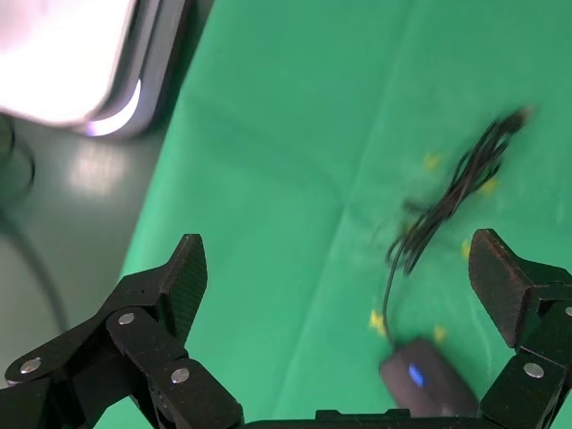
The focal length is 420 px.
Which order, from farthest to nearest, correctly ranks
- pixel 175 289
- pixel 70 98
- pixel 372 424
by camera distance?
pixel 70 98 > pixel 175 289 > pixel 372 424

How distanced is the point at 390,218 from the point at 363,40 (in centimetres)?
15.0

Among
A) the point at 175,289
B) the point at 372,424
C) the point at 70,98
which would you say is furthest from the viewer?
the point at 70,98

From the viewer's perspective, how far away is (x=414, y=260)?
353mm

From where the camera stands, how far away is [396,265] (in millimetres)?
353

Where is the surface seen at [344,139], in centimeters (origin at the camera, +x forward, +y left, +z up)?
(34.8, -4.9, 6.2)

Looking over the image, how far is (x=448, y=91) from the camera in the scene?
0.348 metres

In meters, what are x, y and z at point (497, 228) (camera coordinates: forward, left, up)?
(0.352, -0.182, -0.012)

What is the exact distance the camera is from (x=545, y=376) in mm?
78

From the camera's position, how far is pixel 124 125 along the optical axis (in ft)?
1.181

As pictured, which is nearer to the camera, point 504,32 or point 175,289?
point 175,289

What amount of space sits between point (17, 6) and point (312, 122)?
9.77 inches

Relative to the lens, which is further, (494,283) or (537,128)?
(537,128)

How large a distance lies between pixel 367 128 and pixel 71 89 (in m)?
0.239

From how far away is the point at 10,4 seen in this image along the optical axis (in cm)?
34.4

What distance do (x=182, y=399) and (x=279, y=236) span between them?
275 mm

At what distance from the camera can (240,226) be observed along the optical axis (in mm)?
351

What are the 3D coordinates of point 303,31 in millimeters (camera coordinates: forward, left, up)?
(345, -15, 149)

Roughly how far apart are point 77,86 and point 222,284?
19.6 centimetres

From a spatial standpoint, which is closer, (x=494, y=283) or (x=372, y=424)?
(x=372, y=424)

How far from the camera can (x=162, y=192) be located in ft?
1.149

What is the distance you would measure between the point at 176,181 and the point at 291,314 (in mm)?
146

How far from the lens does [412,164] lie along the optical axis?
13.76 inches
